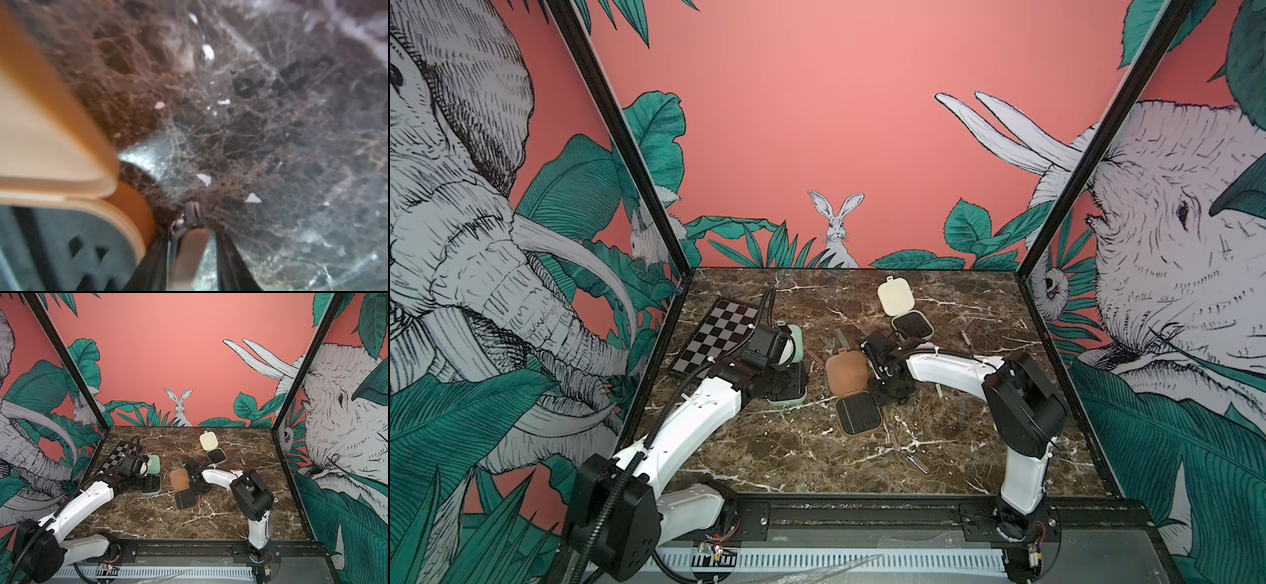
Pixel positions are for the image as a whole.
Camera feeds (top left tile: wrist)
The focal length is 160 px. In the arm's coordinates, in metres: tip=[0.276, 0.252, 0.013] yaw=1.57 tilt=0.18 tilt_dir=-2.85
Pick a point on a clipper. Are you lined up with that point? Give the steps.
Clipper: pixel (188, 252)
Where the gripper would land: (191, 242)
Offset right in the image ≈ -0.002 m
Offset up in the image ≈ 0.006 m (measured in the arm's xy plane; from this camera angle, the point appears below the landing spot)
Image right, in the arm's axes = (cos(yaw), sin(yaw)) = (cos(1.57), sin(1.57)) = (0.001, 1.000)
Image up, in the arm's axes = (-sin(yaw), cos(yaw)) = (-1.000, 0.001)
Move = offset right · image right + offset up · image up = -0.002 · (0.001, 1.000) + 0.006 · (-1.000, 0.001) = (-0.006, -0.002) m
Target = tip + move = (0.276, 0.252) + (-0.006, -0.002) = (0.270, 0.250) m
Length of the move = √((-0.006)² + (-0.002)²) = 0.006 m
Lined up (within 0.02 m)? 0.006 < 0.02, so yes
